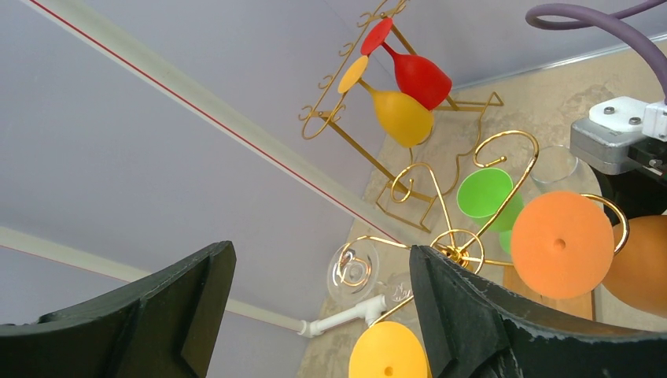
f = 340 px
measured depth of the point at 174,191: 61.8 centimetres.
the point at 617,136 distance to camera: 20.3 centimetres.
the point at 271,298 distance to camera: 75.0 centimetres.
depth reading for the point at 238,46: 70.7 centimetres.
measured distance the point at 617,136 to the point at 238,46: 68.8 centimetres.
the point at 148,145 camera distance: 58.9 centimetres.
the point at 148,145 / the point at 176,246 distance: 18.9 centimetres.
